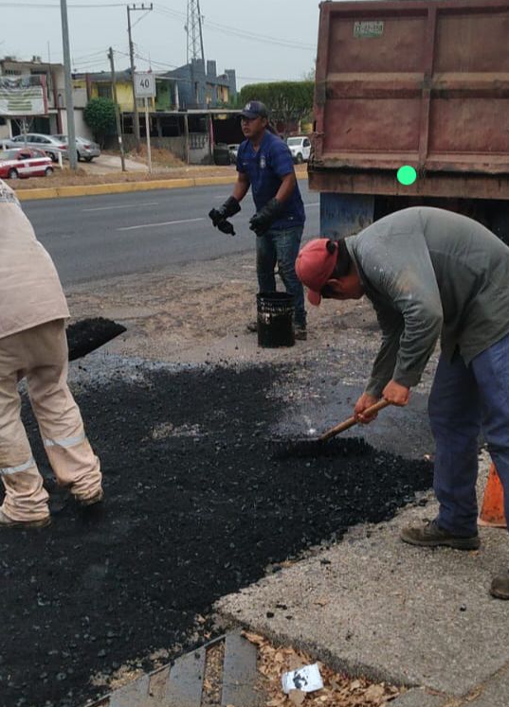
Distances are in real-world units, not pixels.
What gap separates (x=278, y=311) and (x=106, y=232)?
866 centimetres

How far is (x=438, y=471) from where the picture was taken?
13.0 feet

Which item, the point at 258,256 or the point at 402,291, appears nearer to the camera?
the point at 402,291

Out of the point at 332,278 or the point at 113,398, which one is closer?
the point at 332,278

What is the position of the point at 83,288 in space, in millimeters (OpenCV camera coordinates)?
(-1773, -683, 10449)

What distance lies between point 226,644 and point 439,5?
22.6ft

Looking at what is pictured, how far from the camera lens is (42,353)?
4273 mm

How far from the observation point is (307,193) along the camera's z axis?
22993mm

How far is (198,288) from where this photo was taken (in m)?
10.4

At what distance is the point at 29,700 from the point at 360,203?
7167 millimetres

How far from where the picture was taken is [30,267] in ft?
13.7

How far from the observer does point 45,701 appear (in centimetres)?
312

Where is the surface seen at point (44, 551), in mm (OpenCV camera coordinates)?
(-835, 787, 4004)

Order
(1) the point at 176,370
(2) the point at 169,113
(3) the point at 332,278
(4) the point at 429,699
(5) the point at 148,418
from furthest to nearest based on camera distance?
(2) the point at 169,113 → (1) the point at 176,370 → (5) the point at 148,418 → (3) the point at 332,278 → (4) the point at 429,699

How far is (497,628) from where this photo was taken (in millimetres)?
3311

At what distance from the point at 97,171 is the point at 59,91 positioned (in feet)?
73.5

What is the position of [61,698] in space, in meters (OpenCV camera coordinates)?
(-0.60, 1.07, 3.14)

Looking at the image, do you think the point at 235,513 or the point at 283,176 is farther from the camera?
the point at 283,176

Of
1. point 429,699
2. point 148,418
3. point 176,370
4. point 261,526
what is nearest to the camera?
point 429,699

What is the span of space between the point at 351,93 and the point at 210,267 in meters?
3.31

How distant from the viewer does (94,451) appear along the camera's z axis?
5.20 meters

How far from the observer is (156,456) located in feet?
16.8

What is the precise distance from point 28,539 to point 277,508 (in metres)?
1.07
